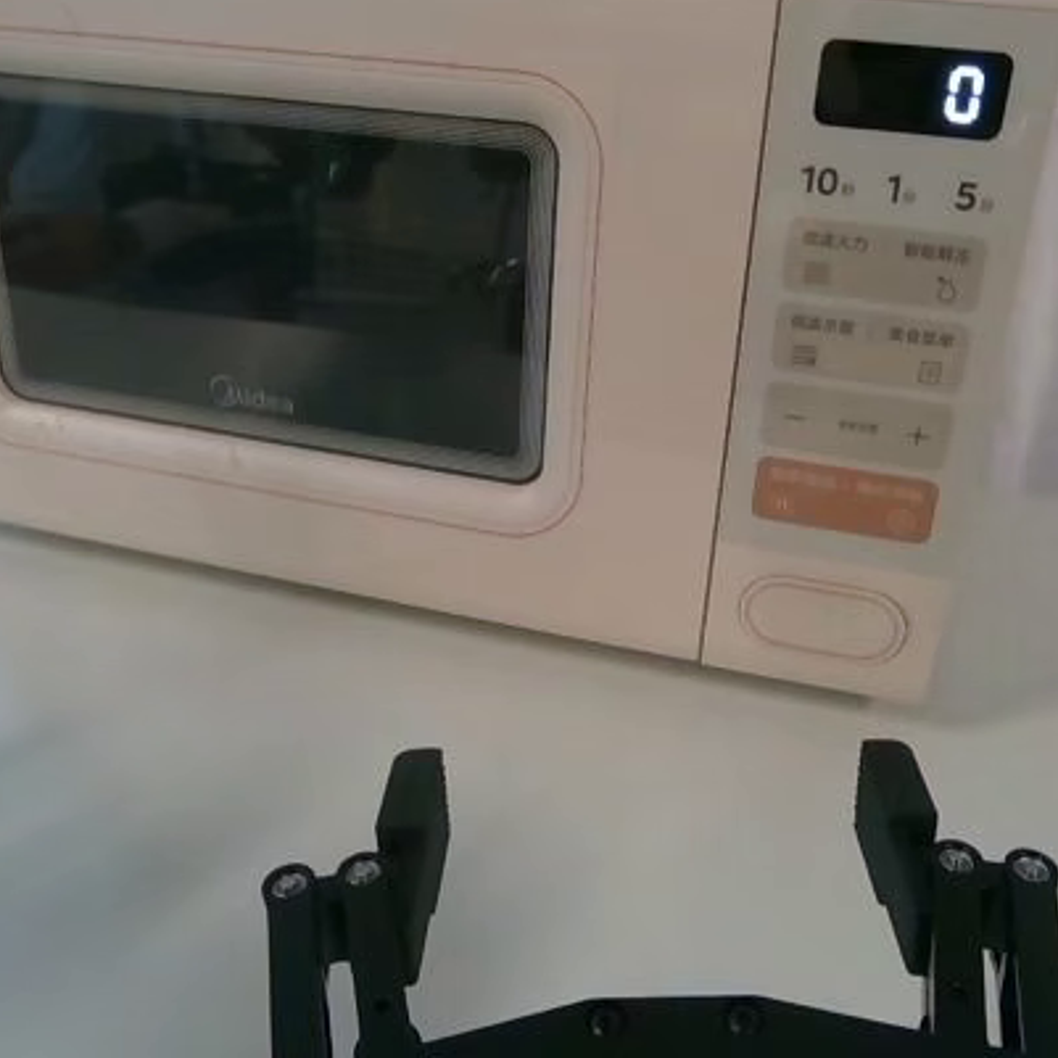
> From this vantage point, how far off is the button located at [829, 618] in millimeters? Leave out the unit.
361
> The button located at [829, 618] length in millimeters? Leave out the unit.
56
